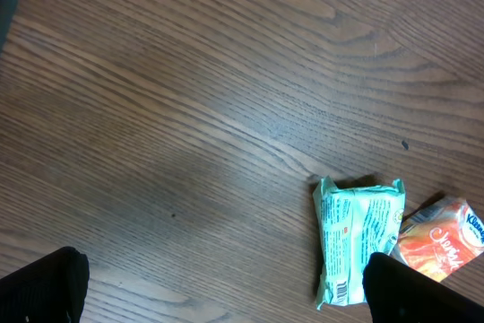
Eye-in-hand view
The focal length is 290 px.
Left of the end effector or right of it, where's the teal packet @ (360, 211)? right
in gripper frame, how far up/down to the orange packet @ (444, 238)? 9.6 cm down
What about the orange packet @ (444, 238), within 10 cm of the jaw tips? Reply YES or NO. NO
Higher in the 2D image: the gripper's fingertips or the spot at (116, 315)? the gripper's fingertips
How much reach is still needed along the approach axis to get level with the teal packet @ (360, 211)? 12.6 cm
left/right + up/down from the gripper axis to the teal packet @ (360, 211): 11.4 cm right, then 6.9 cm down
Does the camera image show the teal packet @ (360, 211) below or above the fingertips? above
